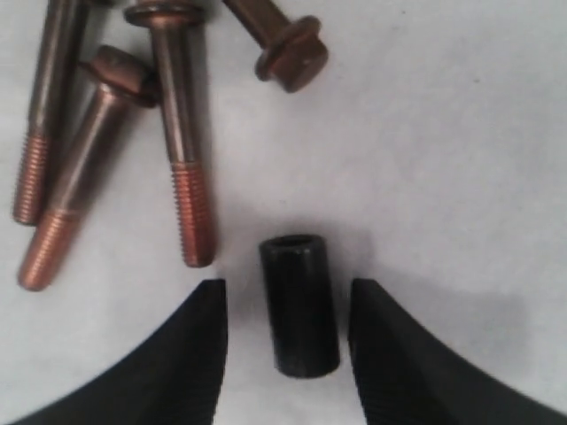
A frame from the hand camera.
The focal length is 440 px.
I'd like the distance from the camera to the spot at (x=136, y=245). It's about 118 millimetres away.
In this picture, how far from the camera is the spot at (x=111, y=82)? Its depth is about 102 millimetres.
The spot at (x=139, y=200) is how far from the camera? 116 millimetres, roughly.
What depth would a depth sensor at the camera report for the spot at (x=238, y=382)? Its depth is about 121 millimetres.
